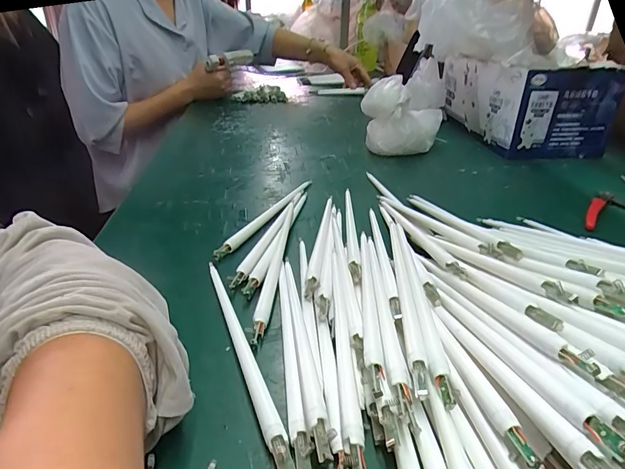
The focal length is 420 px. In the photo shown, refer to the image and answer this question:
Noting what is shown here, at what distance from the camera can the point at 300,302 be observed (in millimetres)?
325

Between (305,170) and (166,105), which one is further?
(166,105)

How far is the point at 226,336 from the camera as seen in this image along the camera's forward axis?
29.9 cm

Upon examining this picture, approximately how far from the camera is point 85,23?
2.423 feet

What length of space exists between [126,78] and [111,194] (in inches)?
10.44

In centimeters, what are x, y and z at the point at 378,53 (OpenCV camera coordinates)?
(22.5, -61.5, 141.8)

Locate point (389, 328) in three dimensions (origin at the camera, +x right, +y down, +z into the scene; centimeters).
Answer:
(5.0, 6.2, 27.4)

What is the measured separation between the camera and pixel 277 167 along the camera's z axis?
59.9 cm

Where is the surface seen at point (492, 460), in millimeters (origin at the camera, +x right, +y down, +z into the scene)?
(88, 110, 203)

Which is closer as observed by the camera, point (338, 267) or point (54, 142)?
point (338, 267)

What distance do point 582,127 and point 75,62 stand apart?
0.881 meters

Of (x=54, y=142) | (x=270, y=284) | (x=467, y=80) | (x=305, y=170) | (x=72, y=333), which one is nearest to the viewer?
(x=72, y=333)

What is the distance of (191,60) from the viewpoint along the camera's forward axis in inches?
41.09

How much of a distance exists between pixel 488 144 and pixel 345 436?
24.04 inches

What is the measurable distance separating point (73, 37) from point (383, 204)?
65.3 cm

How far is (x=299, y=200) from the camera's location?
0.497 metres

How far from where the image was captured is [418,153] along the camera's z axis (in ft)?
2.187

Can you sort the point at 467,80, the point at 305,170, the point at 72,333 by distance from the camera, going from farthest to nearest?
the point at 467,80, the point at 305,170, the point at 72,333

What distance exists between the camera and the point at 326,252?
0.374 metres

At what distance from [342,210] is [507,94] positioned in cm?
36.3

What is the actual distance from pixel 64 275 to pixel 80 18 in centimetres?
71.2

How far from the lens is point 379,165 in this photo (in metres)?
0.625

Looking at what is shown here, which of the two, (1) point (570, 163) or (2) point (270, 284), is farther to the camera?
(1) point (570, 163)
